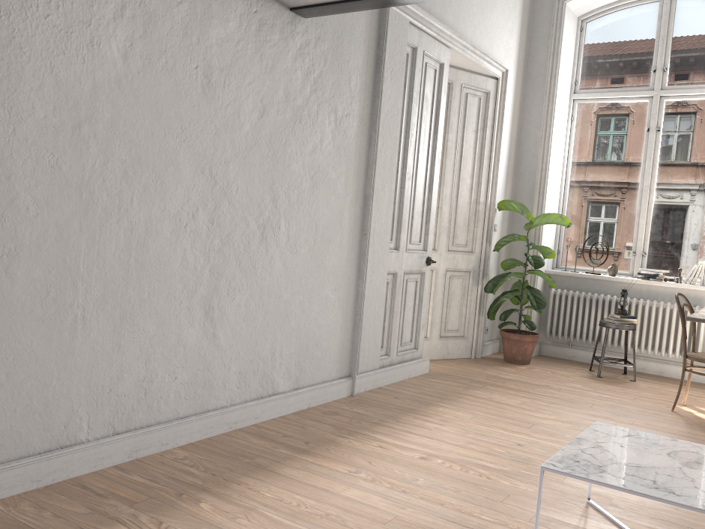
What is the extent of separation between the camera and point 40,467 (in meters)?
2.81

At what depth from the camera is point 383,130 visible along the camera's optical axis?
490 centimetres

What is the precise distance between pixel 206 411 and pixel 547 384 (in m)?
3.33

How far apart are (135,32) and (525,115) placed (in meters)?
5.08

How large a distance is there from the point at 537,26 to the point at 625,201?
2088mm

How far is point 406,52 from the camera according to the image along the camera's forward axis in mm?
5066

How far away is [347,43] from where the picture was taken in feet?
14.5

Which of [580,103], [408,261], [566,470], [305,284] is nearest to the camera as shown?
[566,470]

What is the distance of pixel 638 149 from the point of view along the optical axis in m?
7.05

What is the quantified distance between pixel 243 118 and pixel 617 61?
5098 mm

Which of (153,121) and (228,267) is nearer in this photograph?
(153,121)

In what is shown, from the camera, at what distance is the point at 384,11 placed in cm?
470

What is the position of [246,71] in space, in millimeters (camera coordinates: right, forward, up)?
(-584, 3651, 1058)

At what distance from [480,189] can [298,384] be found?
3195 millimetres

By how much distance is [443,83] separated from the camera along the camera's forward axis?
18.6ft

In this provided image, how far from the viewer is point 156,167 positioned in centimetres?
321

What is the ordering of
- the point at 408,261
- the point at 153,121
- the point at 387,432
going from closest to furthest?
the point at 153,121
the point at 387,432
the point at 408,261

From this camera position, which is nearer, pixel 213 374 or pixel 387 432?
pixel 213 374

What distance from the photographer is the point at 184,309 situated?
3.44m

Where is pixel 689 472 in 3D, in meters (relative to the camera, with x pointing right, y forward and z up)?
(1.28, 2.53, -0.79)

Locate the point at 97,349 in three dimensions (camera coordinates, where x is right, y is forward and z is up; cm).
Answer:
(-117, 302, -39)

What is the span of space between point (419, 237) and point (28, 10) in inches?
142

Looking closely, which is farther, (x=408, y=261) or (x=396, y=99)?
(x=408, y=261)
